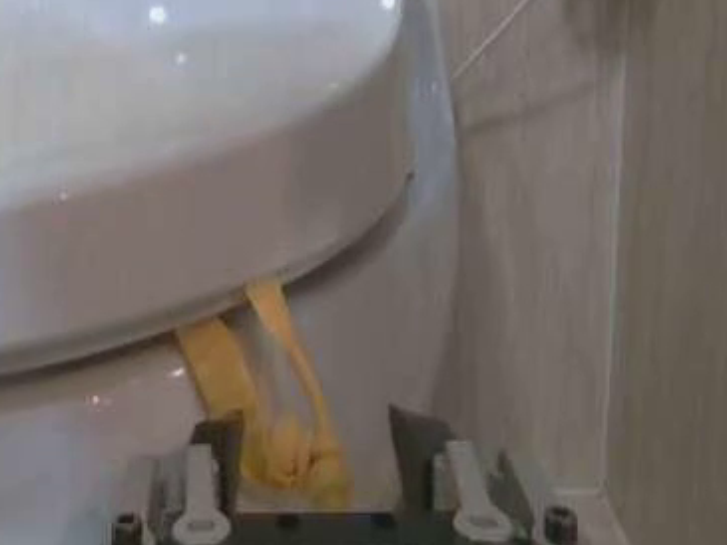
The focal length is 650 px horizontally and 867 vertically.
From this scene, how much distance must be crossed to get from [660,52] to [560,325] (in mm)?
284

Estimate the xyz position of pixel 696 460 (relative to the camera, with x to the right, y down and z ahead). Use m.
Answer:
(0.290, 0.124, 0.599)

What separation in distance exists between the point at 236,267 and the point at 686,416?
0.526 m

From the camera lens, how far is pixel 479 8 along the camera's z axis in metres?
0.822

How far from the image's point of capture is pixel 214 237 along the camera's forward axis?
22.5 cm

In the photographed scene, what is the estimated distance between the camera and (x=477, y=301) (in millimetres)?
876

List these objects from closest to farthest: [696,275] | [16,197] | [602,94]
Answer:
[16,197]
[696,275]
[602,94]

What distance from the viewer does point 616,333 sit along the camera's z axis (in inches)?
32.21

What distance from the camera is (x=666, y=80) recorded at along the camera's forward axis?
2.212ft

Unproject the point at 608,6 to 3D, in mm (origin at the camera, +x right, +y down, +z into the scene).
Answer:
(297, -244, 811)

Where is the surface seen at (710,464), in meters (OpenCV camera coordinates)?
(0.290, 0.121, 0.575)

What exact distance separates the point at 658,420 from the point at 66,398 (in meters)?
0.623

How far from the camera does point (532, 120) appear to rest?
83.4 cm

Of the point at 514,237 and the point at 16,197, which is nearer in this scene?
the point at 16,197

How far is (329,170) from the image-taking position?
0.265 metres

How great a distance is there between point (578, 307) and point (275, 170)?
0.685m

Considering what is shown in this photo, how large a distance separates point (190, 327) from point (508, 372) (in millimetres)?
710

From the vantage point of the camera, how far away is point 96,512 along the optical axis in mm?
213

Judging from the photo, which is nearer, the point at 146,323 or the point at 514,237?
the point at 146,323

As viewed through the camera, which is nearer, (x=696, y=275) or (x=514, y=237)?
(x=696, y=275)

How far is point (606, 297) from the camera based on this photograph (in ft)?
2.762

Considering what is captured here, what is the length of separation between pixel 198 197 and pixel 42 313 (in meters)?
0.058

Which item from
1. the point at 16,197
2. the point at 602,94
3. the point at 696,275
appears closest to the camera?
the point at 16,197
